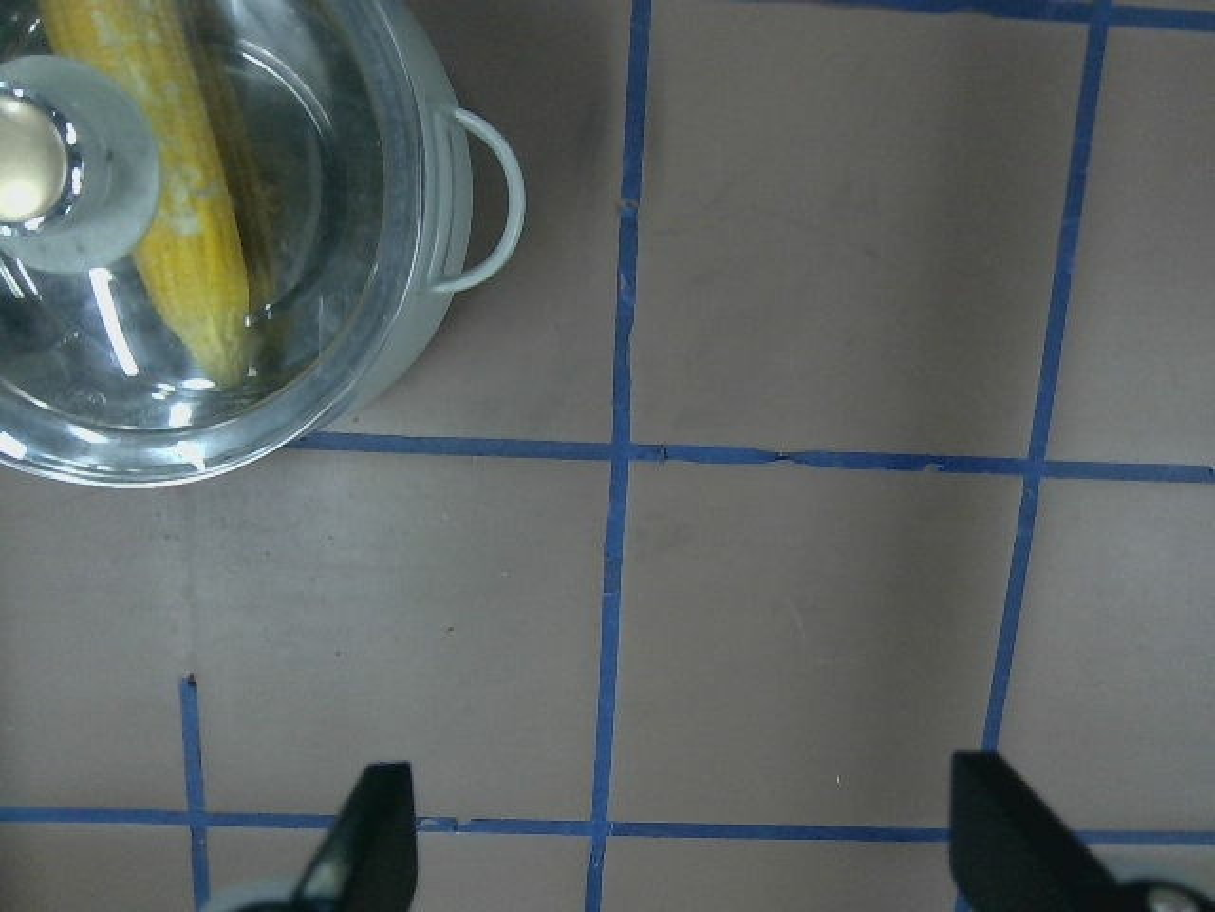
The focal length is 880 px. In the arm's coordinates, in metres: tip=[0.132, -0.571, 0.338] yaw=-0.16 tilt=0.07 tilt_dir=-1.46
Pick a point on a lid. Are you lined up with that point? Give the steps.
Lid: pixel (213, 162)
Spot straight below the gripper: (622, 461)
Error right in the image ≈ -0.179 m
Error up in the image ≈ 0.149 m
Image right, in the arm's axes = (cos(yaw), sin(yaw)) = (cos(-0.16), sin(-0.16)) = (0.987, -0.159)
Image up, in the arm's axes = (-sin(yaw), cos(yaw)) = (0.159, 0.987)
Move = error right * image right + error up * image up = -0.179 * (0.987, -0.159) + 0.149 * (0.159, 0.987) = (-0.153, 0.176) m
New position = tip + move = (0.132, -0.571) + (-0.153, 0.176) = (-0.021, -0.395) m
Length of the move = sqrt((-0.153)^2 + 0.176^2) = 0.233 m
Lined up (within 0.02 m)? 0.233 >= 0.02, so no
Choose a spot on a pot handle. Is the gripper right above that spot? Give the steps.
Pot handle: pixel (517, 198)
Spot straight below the gripper: (622, 461)
Error right in the image ≈ -0.044 m
Error up in the image ≈ 0.128 m
Image right, in the arm's axes = (cos(yaw), sin(yaw)) = (cos(-0.16), sin(-0.16)) = (0.987, -0.159)
Image up, in the arm's axes = (-sin(yaw), cos(yaw)) = (0.159, 0.987)
Move = error right * image right + error up * image up = -0.044 * (0.987, -0.159) + 0.128 * (0.159, 0.987) = (-0.023, 0.133) m
New position = tip + move = (0.132, -0.571) + (-0.023, 0.133) = (0.109, -0.438) m
Length of the move = sqrt((-0.023)^2 + 0.133^2) = 0.135 m
Lined up (within 0.02 m)? 0.135 >= 0.02, so no
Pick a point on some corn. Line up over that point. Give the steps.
Corn: pixel (192, 257)
Spot straight below the gripper: (622, 461)
Error right in the image ≈ -0.186 m
Error up in the image ≈ 0.109 m
Image right, in the arm's axes = (cos(yaw), sin(yaw)) = (cos(-0.16), sin(-0.16)) = (0.987, -0.159)
Image up, in the arm's axes = (-sin(yaw), cos(yaw)) = (0.159, 0.987)
Move = error right * image right + error up * image up = -0.186 * (0.987, -0.159) + 0.109 * (0.159, 0.987) = (-0.166, 0.137) m
New position = tip + move = (0.132, -0.571) + (-0.166, 0.137) = (-0.034, -0.434) m
Length of the move = sqrt((-0.166)^2 + 0.137^2) = 0.215 m
Lined up before the move (within 0.02 m)? 0.215 >= 0.02, so no
